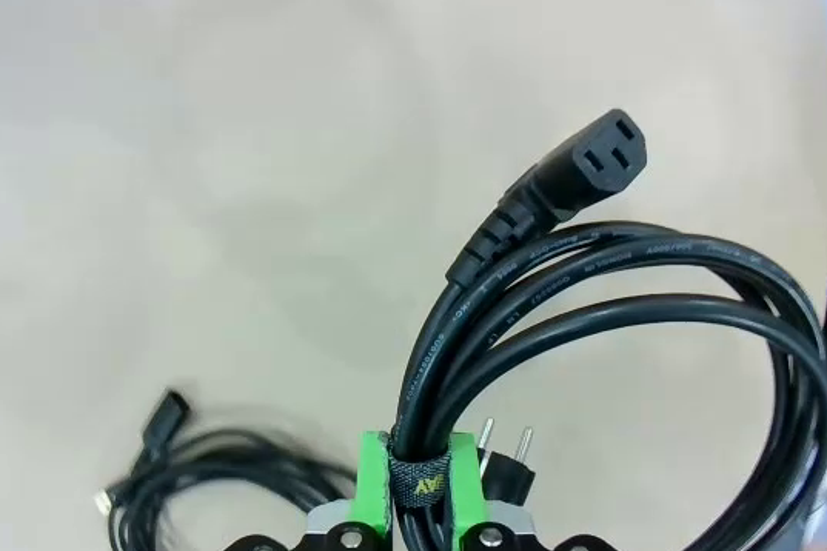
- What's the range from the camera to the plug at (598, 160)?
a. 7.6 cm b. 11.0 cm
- b. 11.0 cm
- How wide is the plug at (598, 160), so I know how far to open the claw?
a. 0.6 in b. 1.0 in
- a. 0.6 in
